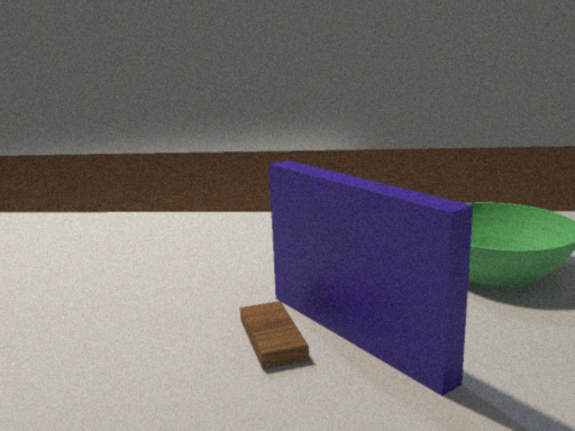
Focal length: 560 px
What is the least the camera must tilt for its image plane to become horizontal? about 73 deg
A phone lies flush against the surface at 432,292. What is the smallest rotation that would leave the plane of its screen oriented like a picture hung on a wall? about 0 deg
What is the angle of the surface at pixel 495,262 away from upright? about 26 deg
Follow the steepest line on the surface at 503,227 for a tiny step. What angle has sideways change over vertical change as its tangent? about 34 deg
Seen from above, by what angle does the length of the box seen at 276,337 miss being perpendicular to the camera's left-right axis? about 15 deg
